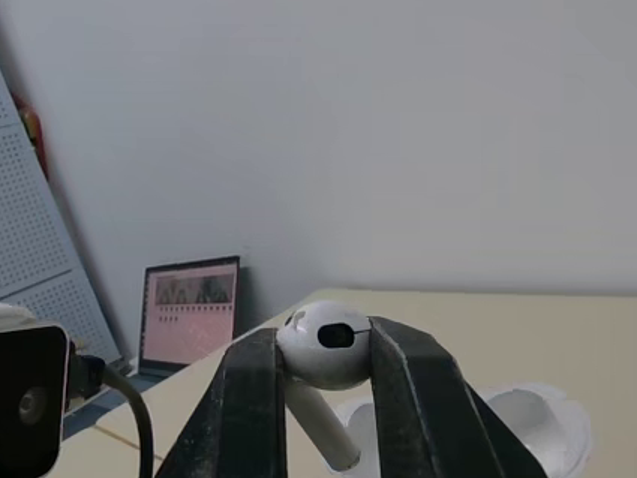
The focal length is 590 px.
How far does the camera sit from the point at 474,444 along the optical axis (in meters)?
0.065

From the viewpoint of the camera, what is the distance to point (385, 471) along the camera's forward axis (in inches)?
3.07

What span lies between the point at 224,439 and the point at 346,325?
0.037 meters

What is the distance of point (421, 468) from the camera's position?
6.5 cm

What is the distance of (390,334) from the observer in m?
0.090

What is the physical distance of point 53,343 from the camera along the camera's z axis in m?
0.147

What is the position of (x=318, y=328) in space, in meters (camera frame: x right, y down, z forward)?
(0.000, 0.015, 0.096)

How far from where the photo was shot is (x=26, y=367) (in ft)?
0.454

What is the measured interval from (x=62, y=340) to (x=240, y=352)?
0.086 m

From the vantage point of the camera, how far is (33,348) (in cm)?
14.1

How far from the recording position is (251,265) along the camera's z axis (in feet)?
3.488

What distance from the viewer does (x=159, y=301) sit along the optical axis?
3.948 ft

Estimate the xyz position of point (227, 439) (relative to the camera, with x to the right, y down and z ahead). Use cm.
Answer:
(-1.1, 2.3, 6.5)

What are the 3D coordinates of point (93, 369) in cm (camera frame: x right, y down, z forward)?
(-6.9, 4.0, 17.0)
